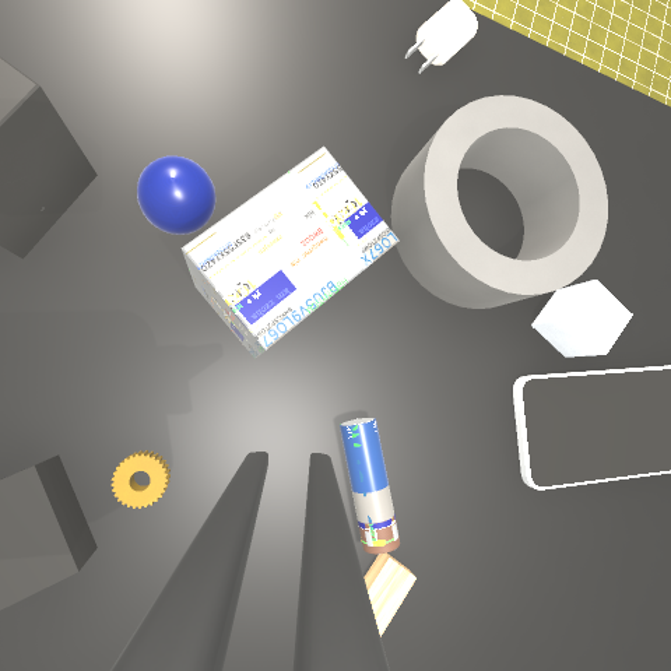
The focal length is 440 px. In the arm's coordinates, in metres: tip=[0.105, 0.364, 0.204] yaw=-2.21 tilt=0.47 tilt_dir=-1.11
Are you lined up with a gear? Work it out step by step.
Gear: pixel (133, 488)
Spot straight below the gripper: (257, 417)
Error right in the image ~ -0.062 m
Error up in the image ~ -0.035 m
Image right, in the arm's axes = (cos(yaw), sin(yaw)) = (cos(-2.21), sin(-2.21)) = (-0.597, -0.803)
Image up, in the arm's axes = (-sin(yaw), cos(yaw)) = (0.803, -0.597)
Move = error right * image right + error up * image up = -0.062 * (-0.597, -0.803) + (-0.035) * (0.803, -0.597) = (0.009, 0.071) m
Goal = tip + move = (0.105, 0.364) + (0.009, 0.071) = (0.114, 0.435) m
Distance to move = sqrt(0.009**2 + 0.071**2) = 0.072 m
Lined up (within 0.02 m)? 0.072 >= 0.02, so no
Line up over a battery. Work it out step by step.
Battery: pixel (369, 485)
Spot straight below the gripper: (257, 417)
Error right in the image ~ 0.060 m
Error up in the image ~ -0.034 m
Image right, in the arm's axes = (cos(yaw), sin(yaw)) = (cos(-2.21), sin(-2.21)) = (-0.597, -0.803)
Image up, in the arm's axes = (-sin(yaw), cos(yaw)) = (0.803, -0.597)
Move = error right * image right + error up * image up = 0.060 * (-0.597, -0.803) + (-0.034) * (0.803, -0.597) = (-0.063, -0.028) m
Goal = tip + move = (0.105, 0.364) + (-0.063, -0.028) = (0.042, 0.336) m
Distance to move = sqrt((-0.063)**2 + (-0.028)**2) = 0.069 m
Lined up before moving (within 0.02 m)? 0.069 >= 0.02, so no
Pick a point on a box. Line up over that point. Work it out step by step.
Box: pixel (287, 250)
Spot straight below the gripper: (257, 417)
Error right in the image ~ 0.005 m
Error up in the image ~ 0.075 m
Image right, in the arm's axes = (cos(yaw), sin(yaw)) = (cos(-2.21), sin(-2.21)) = (-0.597, -0.803)
Image up, in the arm's axes = (-sin(yaw), cos(yaw)) = (0.803, -0.597)
Move = error right * image right + error up * image up = 0.005 * (-0.597, -0.803) + 0.075 * (0.803, -0.597) = (0.057, -0.049) m
Goal = tip + move = (0.105, 0.364) + (0.057, -0.049) = (0.162, 0.315) m
Distance to move = sqrt(0.057**2 + (-0.049)**2) = 0.075 m
Lined up before moving (within 0.02 m)? 0.075 >= 0.02, so no
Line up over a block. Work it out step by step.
Block: pixel (387, 587)
Spot straight below the gripper: (257, 417)
Error right in the image ~ 0.074 m
Error up in the image ~ -0.091 m
Image right, in the arm's axes = (cos(yaw), sin(yaw)) = (cos(-2.21), sin(-2.21)) = (-0.597, -0.803)
Image up, in the arm's axes = (-sin(yaw), cos(yaw)) = (0.803, -0.597)
Move = error right * image right + error up * image up = 0.074 * (-0.597, -0.803) + (-0.091) * (0.803, -0.597) = (-0.117, -0.005) m
Goal = tip + move = (0.105, 0.364) + (-0.117, -0.005) = (-0.012, 0.359) m
Distance to move = sqrt((-0.117)**2 + (-0.005)**2) = 0.117 m
Lined up before moving (within 0.02 m)? 0.117 >= 0.02, so no
